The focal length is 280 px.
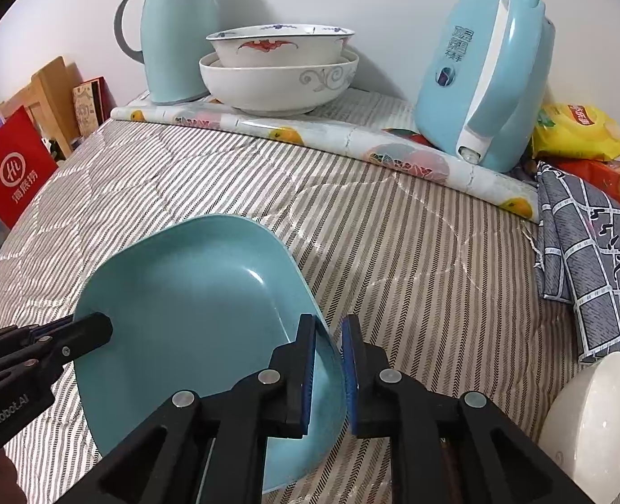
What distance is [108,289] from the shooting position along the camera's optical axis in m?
0.134

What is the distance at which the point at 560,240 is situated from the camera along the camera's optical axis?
0.543 ft

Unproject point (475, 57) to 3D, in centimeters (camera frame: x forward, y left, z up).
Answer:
(17.3, -14.9, 18.1)

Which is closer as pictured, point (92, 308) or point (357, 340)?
point (357, 340)

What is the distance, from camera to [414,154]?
0.760 feet

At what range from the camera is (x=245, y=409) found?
0.063 m

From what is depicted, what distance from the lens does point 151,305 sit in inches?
5.71

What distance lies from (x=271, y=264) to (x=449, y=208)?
17.7 cm

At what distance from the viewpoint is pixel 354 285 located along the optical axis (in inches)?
7.47

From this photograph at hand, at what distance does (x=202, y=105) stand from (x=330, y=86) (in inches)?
6.86

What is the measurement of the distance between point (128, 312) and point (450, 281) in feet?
0.733

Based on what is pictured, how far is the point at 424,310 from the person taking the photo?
0.178m

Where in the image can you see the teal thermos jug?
[172, 36]

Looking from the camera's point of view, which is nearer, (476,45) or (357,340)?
(357,340)

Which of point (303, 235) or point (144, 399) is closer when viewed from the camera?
point (144, 399)

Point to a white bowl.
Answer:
(591, 418)

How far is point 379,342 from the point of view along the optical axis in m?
0.167

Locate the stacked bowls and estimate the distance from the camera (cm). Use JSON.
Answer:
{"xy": [276, 72], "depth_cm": 21.7}

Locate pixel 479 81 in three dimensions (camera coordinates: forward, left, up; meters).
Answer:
(0.181, -0.151, 0.156)

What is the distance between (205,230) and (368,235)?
0.123 metres
